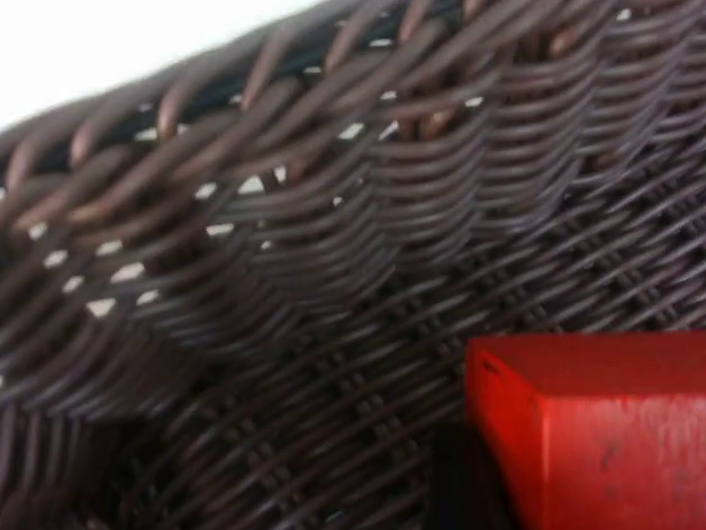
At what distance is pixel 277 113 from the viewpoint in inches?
3.65

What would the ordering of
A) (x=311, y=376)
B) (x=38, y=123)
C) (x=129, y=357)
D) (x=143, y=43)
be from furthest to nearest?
(x=143, y=43)
(x=311, y=376)
(x=129, y=357)
(x=38, y=123)

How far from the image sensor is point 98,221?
0.09 m

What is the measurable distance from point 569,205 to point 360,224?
58mm

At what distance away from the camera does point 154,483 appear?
0.13 metres

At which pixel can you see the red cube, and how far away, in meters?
(598,430), 0.081 meters

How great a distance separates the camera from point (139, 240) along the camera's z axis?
0.10 metres

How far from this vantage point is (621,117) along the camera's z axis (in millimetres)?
142

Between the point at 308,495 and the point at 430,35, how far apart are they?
0.09 m

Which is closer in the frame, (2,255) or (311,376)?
(2,255)

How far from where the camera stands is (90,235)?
91mm

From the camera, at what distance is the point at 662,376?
0.09 m

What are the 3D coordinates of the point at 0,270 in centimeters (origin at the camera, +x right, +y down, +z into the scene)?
(-4.4, 0.1, 8.8)

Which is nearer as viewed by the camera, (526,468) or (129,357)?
(526,468)

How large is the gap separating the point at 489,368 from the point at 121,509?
0.237 feet

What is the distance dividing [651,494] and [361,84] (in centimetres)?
6.4

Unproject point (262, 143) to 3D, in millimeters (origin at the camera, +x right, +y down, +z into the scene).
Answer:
(-12, -16, 94)

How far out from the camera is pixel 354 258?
13.2 centimetres
